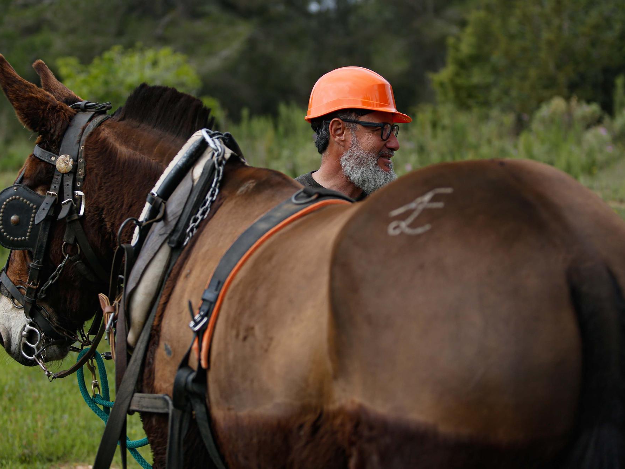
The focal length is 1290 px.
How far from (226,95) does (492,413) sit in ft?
144

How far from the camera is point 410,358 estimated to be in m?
2.72

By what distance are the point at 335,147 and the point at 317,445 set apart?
11.5ft

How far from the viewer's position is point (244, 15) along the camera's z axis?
164 ft

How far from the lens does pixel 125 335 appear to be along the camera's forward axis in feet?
14.1

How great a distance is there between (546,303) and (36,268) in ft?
9.17

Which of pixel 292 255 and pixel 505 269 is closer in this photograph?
pixel 505 269

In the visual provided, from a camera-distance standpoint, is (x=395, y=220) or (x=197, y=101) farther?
(x=197, y=101)

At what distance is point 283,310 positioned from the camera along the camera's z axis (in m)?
3.29

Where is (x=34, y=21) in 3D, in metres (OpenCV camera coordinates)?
(-9.52, -7.31, 44.11)

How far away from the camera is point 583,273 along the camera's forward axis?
2661 millimetres

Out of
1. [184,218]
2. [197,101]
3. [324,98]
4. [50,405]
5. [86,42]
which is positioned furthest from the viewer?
[86,42]

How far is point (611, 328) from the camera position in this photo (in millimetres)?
2644

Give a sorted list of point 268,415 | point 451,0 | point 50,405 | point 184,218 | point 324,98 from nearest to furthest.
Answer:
point 268,415 < point 184,218 < point 324,98 < point 50,405 < point 451,0

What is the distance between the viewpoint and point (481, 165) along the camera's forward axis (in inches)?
124

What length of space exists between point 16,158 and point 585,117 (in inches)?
442

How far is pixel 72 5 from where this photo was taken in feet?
140

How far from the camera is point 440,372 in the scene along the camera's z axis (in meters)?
2.66

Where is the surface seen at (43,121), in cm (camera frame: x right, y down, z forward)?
(-103, -43, 494)

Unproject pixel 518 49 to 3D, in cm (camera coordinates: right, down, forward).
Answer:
(507, -456, 3174)

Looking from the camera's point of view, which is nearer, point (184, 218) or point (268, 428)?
point (268, 428)

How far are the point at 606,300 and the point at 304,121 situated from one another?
20106 millimetres

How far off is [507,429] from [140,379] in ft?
6.16
